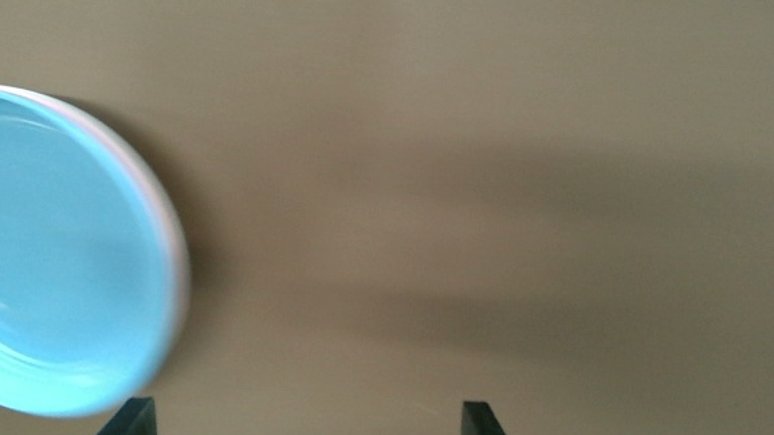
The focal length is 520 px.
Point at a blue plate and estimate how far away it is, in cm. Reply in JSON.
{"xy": [51, 250], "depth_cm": 30.7}
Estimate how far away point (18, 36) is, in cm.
29.1
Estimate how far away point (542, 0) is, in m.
0.257
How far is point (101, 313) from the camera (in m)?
0.316
